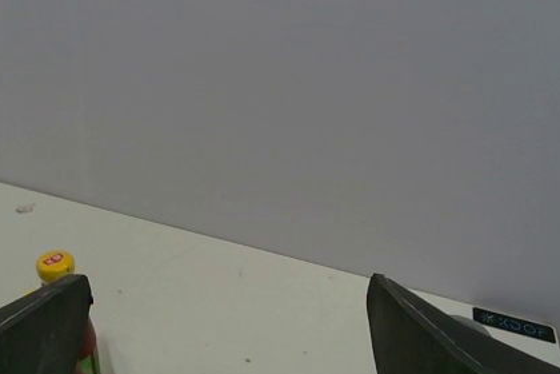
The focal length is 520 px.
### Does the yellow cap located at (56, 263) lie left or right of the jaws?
Left

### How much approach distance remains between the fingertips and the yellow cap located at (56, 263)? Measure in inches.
Approx. 7.5 in

